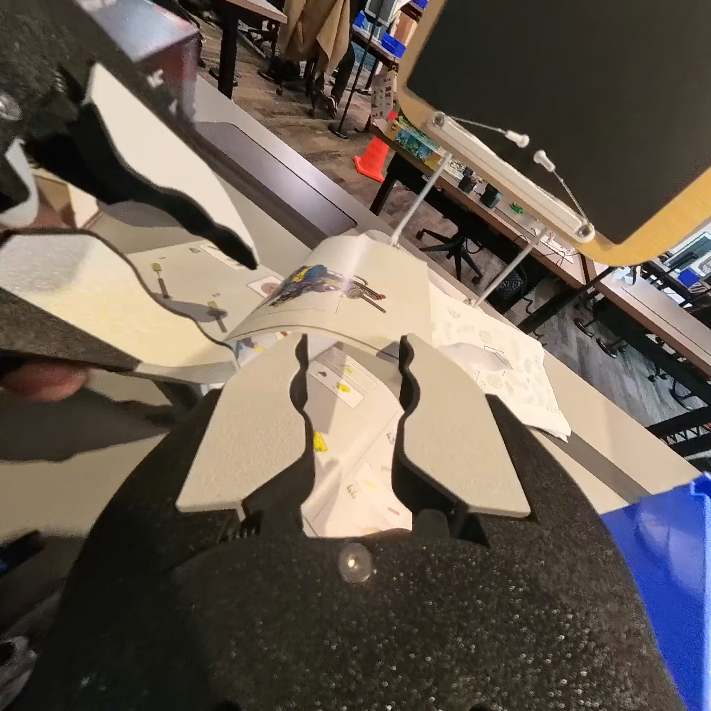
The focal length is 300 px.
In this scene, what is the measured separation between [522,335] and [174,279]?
1.336 ft

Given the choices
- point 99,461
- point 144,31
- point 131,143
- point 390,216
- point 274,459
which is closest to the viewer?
point 274,459

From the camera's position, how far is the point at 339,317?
0.475 ft

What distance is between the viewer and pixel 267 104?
2907mm

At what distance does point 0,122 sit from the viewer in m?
0.068

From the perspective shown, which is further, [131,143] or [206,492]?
[131,143]

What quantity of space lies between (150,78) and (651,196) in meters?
0.488

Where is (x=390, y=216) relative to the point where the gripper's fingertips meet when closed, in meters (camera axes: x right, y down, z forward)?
(0.306, -1.220, 2.491)

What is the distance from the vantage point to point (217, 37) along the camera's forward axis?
334.4cm

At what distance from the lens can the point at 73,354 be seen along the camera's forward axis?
8.1 cm

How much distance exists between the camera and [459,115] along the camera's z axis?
12.52 inches

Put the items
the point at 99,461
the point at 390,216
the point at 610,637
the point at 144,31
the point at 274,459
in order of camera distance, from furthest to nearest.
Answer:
1. the point at 390,216
2. the point at 144,31
3. the point at 99,461
4. the point at 274,459
5. the point at 610,637

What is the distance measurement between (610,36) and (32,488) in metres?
0.528

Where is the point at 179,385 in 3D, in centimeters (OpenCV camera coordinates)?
(-12.0, 2.0, 20.4)

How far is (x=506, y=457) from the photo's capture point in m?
0.073

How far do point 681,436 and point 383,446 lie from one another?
345.2cm

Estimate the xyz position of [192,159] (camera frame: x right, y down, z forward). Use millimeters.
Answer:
(-67, -81, 123)

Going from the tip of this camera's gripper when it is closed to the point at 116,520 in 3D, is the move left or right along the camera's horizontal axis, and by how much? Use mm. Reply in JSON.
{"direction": "left", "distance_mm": 47}

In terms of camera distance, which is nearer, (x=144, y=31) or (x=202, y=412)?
(x=202, y=412)

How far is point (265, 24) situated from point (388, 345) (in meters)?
5.624

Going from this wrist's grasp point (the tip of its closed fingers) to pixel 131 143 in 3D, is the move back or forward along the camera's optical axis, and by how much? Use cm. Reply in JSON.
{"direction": "back", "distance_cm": 4.4}

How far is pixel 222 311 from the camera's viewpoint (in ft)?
0.714

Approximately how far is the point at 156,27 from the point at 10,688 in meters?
0.496

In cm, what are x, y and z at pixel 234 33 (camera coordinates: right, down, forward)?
(-72.0, -191.1, 177.0)

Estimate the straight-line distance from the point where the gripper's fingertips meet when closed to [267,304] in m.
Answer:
0.056

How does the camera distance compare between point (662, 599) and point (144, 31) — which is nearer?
point (662, 599)

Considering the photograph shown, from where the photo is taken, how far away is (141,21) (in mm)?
293
